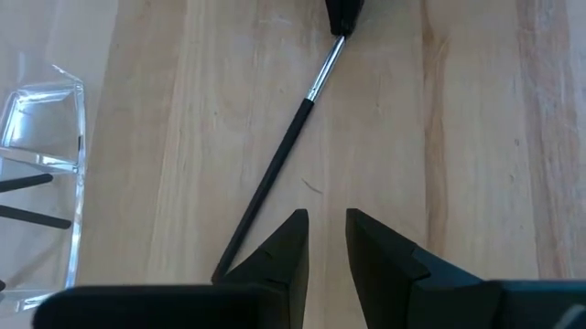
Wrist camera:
**Question:** Sideways and up-down adjustment to point the claw at the dark handle located at [296, 126]?
**Answer:** 1.0 centimeters left; 2.2 centimeters up

**Question:** The dark handle located at [296, 126]: how far in front of the fingers, along the direction the hand points?
**Answer:** Approximately 6.2 centimeters

**Question:** What distance is the silver ferrule from the camera at?
**Answer:** Approximately 16.5 centimeters

**Question:** Tell me if the tool tip is pointed at the silver ferrule with no more than 2.4 centimeters of miss. True or false?
**Answer:** False

